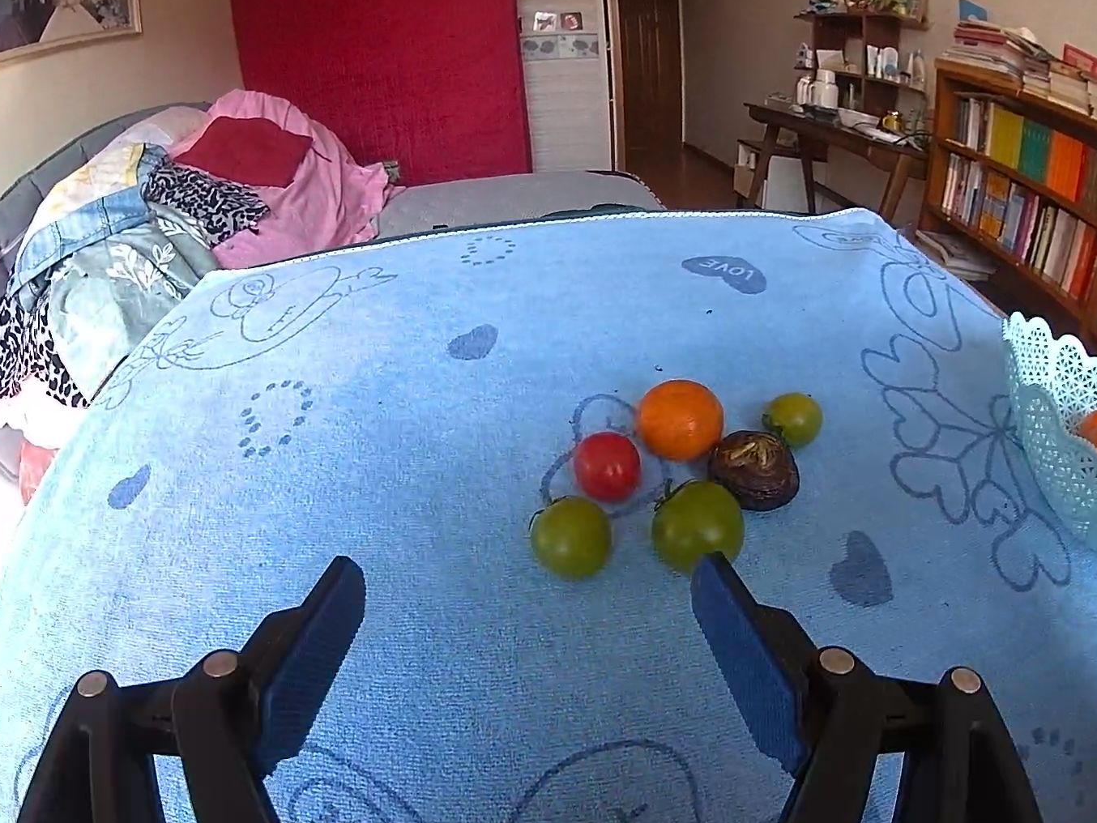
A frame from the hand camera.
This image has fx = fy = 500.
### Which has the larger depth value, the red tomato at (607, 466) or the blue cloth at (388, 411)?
the blue cloth

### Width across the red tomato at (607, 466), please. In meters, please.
0.028 meters

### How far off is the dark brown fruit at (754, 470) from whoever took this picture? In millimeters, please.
189 millimeters

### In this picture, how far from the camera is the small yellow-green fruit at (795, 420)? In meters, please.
0.210 meters

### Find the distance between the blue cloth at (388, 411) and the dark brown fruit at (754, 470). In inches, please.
7.3 inches

